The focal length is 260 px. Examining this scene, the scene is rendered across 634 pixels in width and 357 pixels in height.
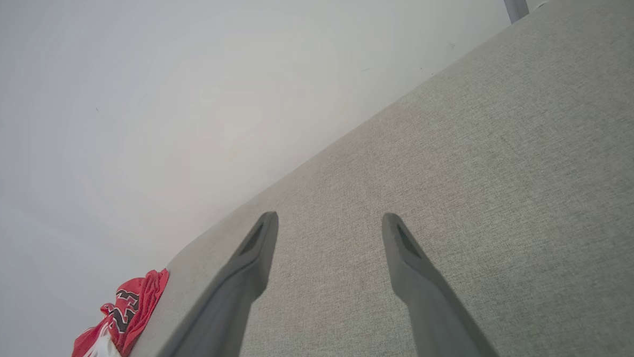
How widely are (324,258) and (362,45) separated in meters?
0.398

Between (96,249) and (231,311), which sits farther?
(96,249)

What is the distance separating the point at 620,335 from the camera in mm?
105

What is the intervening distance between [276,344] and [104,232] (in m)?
0.891

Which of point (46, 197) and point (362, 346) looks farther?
point (46, 197)

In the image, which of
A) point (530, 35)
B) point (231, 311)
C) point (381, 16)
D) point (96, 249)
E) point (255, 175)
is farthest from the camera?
point (96, 249)

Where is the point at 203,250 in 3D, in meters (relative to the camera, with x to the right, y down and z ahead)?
(-0.215, 0.138, 0.515)

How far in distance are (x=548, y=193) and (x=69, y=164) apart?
95.2 cm

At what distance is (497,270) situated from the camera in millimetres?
154

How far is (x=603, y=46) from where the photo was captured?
191 millimetres

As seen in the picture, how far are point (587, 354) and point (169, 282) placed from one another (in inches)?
25.16

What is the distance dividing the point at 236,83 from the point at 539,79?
486mm

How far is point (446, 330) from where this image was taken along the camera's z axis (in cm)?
6.3

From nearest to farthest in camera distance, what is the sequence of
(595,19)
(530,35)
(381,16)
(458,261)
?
(458,261), (595,19), (530,35), (381,16)

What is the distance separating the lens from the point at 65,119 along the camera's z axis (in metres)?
0.610

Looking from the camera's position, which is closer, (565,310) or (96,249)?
(565,310)

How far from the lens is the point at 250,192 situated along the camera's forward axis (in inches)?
28.15

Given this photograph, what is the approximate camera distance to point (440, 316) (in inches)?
2.61

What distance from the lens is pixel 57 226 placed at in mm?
855

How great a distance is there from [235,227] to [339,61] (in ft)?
1.184

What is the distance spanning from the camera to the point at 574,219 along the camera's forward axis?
141 millimetres

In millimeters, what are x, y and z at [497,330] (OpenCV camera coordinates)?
(97, 82, 138)

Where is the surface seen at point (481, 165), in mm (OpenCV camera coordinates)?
(129, -10, 202)
